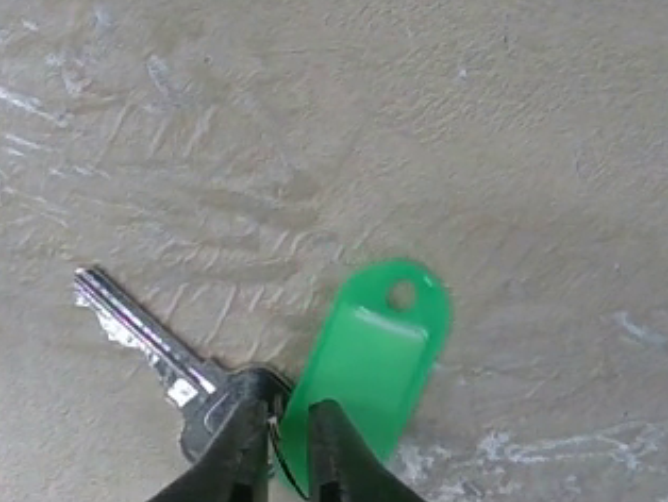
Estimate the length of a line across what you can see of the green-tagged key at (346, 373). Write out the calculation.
Physical span ≈ 2.1 cm
Endpoints: (310, 357), (415, 404)
Span in pixels = sqrt((415 - 310)^2 + (404 - 357)^2) = 115 px
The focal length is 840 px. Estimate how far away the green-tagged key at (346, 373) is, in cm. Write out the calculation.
Depth = focal length * physical span / span in pixels = 840 * 2.1 / 115 = 15.3 cm
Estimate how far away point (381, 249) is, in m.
0.150
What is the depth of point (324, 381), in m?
0.151
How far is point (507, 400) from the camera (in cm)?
15.7
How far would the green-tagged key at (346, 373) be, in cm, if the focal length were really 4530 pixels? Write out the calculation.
Depth = focal length * physical span / span in pixels = 4530 * 2.1 / 115 = 82.7 cm
